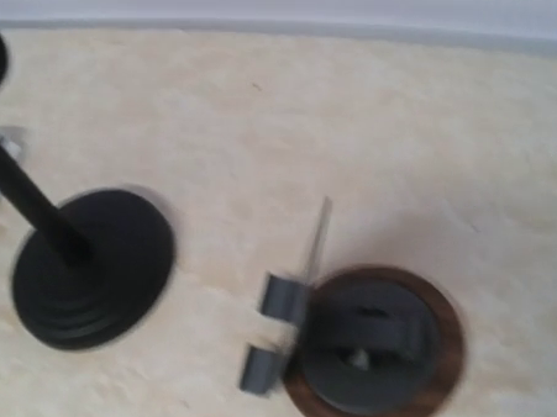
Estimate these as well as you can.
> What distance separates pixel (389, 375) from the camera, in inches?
11.5 in
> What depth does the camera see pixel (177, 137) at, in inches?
17.5 in
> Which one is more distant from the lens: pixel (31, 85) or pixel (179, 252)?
pixel (31, 85)
